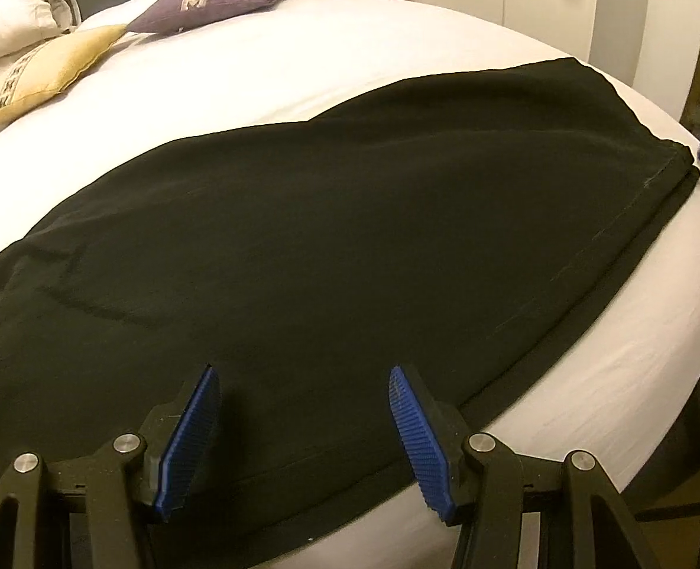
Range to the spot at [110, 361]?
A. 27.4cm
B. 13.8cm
B

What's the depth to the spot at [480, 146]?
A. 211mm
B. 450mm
A

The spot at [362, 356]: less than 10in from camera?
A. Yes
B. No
A

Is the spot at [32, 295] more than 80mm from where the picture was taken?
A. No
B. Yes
B

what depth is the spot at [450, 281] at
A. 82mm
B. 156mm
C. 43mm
B

